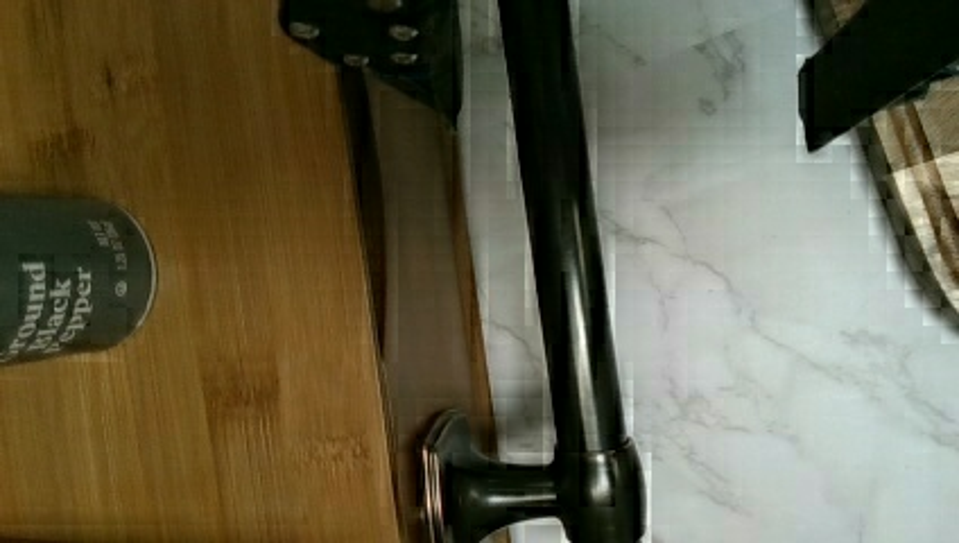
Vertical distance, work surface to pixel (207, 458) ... 0.0 cm
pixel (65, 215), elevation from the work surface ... 2.2 cm
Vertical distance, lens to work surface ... 16.6 cm
